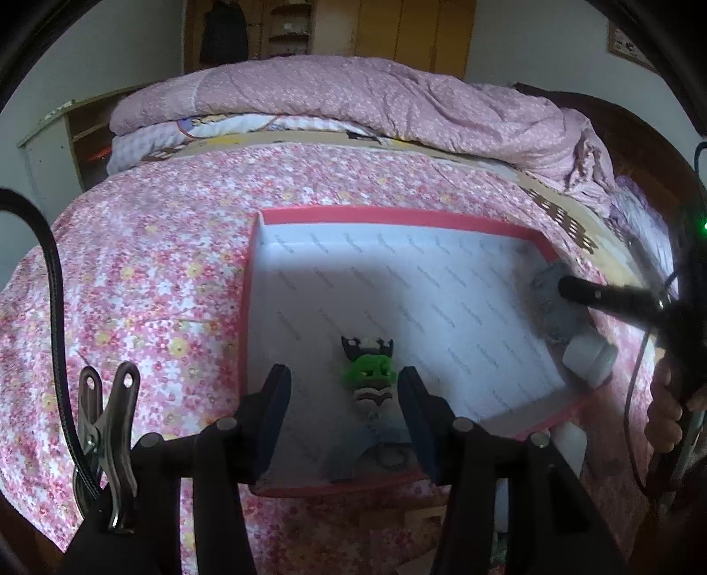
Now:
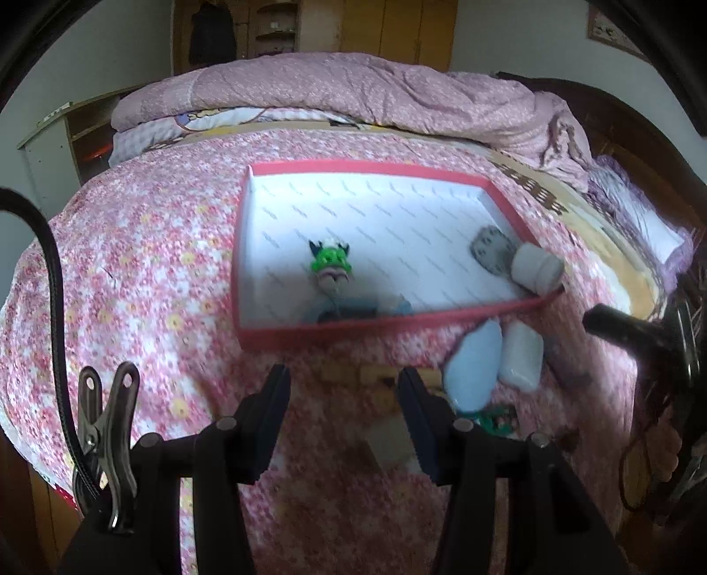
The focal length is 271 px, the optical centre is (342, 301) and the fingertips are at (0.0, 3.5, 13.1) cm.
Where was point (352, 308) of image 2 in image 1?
[399, 442]
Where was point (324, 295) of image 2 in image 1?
[362, 419]
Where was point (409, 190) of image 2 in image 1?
[456, 246]
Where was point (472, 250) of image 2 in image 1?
[525, 328]
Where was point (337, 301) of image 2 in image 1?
[380, 432]
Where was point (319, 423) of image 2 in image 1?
[355, 563]
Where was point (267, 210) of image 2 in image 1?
[283, 275]
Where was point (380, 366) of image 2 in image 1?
[424, 503]
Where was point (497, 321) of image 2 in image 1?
[547, 426]
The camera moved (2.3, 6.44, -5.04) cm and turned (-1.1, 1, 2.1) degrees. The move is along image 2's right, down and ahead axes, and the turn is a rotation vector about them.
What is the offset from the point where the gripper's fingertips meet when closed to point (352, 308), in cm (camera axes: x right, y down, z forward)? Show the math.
Match in image 1: (399, 442)
Lens distortion: too large to triangulate
Depth by eye ≈ 16.9 cm
Right of the camera = (x - centre x) * depth / focal length = (352 - 342) * 16.9 / 271 = 0.6 cm
Down from the camera = (y - centre y) * depth / focal length = (308 - 301) * 16.9 / 271 = 0.4 cm
Offset = (right, down, depth) - fingertips = (0.6, 0.4, 16.9) - (0.0, 3.5, 13.1) = (0.6, -3.1, 3.8) cm
Is that point where the fingertips would close? no
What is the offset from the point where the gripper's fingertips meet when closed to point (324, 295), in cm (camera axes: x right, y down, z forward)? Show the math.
Match in image 1: (362, 419)
Lens distortion: small
With the camera's turn undone = (362, 419) rotated by (1.1, -1, -2.1) degrees = (361, 412)
Shift in y = 412 - 295 = 117 px
Pixels from centre = 412 - 301 = 111 px
Depth = (focal length * move down - pixels from centre * move ahead) / shift = (271 * 6.44 - 111 * (-5.04)) / 117 = (1745.24 - (-559.44)) / 117 = 2304.68 / 117 = 19.7 cm
Right of the camera = (x - centre x) * depth / focal length = (324 - 342) * 19.7 / 271 = -1.3 cm
Down from the camera = (y - centre y) * depth / focal length = (295 - 301) * 19.7 / 271 = -0.4 cm
Offset = (right, down, depth) - fingertips = (-1.3, -0.4, 19.7) - (0.0, 3.5, 13.1) = (-1.3, -3.9, 6.6) cm
Is that point where the fingertips would close? no
